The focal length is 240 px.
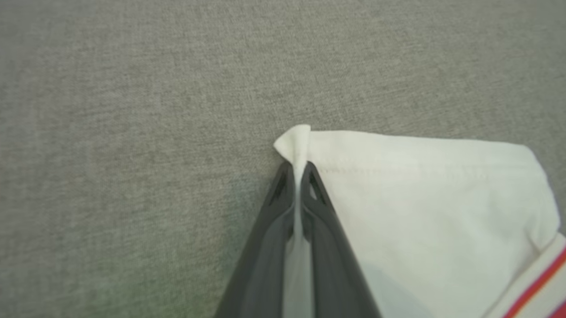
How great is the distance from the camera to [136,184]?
0.269 ft

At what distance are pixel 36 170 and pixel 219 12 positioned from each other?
95mm

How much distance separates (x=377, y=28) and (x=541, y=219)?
113 mm

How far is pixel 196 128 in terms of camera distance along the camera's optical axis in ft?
0.294

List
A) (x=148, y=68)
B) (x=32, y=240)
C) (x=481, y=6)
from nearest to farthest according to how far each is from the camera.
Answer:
(x=32, y=240) < (x=148, y=68) < (x=481, y=6)

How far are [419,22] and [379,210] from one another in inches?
4.01

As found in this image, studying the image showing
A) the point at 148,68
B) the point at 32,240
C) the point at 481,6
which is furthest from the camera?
the point at 481,6

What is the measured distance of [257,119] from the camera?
9.4 cm

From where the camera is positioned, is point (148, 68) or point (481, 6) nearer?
point (148, 68)

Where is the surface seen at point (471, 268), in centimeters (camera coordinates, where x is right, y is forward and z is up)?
(7.3, 9.0, -4.2)

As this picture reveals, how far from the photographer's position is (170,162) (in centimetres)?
8.5

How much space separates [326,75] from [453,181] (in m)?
0.070

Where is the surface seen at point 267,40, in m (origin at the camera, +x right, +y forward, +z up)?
(-0.007, 0.106, 0.053)

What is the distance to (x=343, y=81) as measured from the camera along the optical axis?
0.104m

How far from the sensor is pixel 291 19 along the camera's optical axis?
0.369 feet

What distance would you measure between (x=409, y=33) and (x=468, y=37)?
3.5 centimetres

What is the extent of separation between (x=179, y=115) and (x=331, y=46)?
0.073 metres

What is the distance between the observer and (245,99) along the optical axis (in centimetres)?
9.6

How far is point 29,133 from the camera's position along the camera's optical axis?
8.2 cm

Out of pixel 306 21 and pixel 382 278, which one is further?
pixel 306 21

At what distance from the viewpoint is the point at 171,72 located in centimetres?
9.5

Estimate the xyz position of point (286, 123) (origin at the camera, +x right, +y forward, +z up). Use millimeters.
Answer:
(1, 95, 14)
